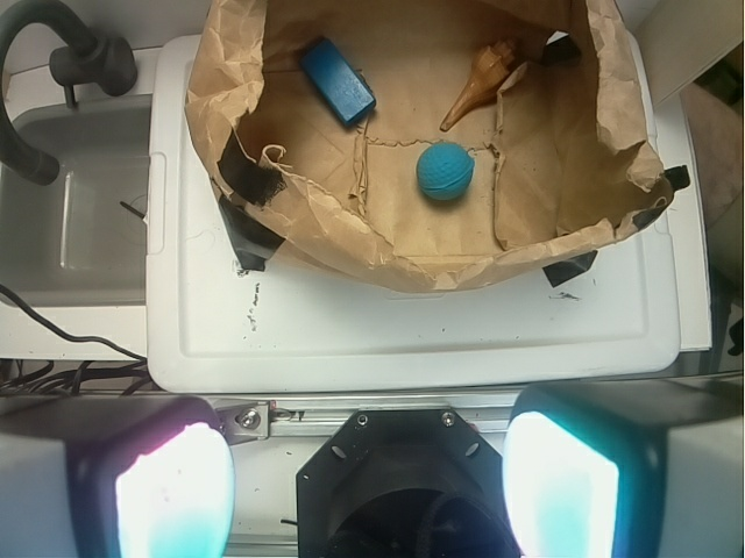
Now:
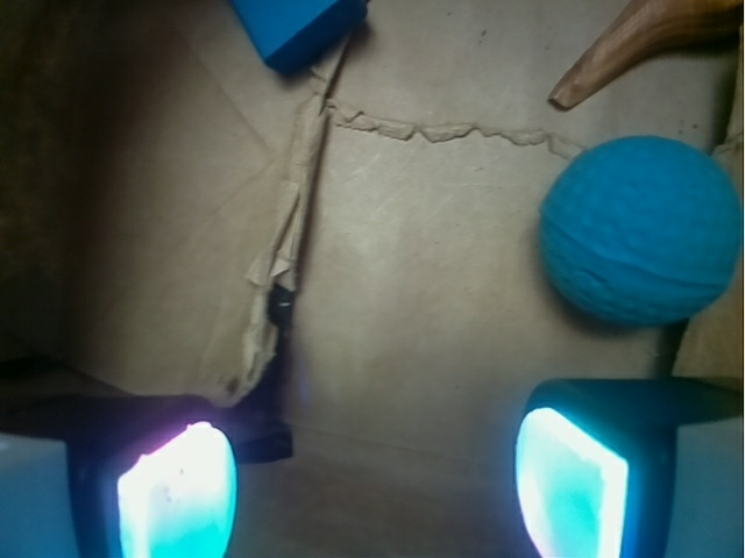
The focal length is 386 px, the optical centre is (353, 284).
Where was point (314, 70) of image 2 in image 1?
[359, 125]
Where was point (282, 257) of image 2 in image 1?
[361, 186]
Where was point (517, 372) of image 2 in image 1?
[447, 218]
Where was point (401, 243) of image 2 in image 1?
[399, 181]
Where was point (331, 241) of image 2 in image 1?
[373, 183]
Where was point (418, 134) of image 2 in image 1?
[398, 144]
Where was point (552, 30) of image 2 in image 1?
[437, 106]
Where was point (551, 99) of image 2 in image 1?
[440, 128]
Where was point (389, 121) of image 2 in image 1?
[388, 140]
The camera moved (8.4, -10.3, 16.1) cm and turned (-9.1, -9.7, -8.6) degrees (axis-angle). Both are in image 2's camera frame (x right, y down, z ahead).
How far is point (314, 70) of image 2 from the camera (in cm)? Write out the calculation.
Same point in image 1: (359, 125)
Lens distortion: small
Without the rotation = (359, 125) rotated by (9.1, 9.7, 8.6) degrees = (460, 51)
Shift in x = 460 - 314 = 146 px
Pixels from centre = 460 - 353 = 107 px
Depth = (focal length * move right - pixels from centre * move ahead) / shift = (386 * 8.4 - 107 * 16.1) / 146 = (3242.4 - 1722.7) / 146 = 1519.7 / 146 = 10.4 cm
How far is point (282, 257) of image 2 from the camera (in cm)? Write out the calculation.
Same point in image 1: (361, 186)
Lens distortion: small
Without the rotation = (361, 186) rotated by (9.1, 9.7, 8.6) degrees = (450, 122)
Shift in x = 450 - 282 = 168 px
Pixels from centre = 450 - 353 = 97 px
Depth = (focal length * move right - pixels from centre * move ahead) / shift = (386 * 8.4 - 97 * 16.1) / 168 = (3242.4 - 1561.7) / 168 = 1680.7 / 168 = 10.0 cm
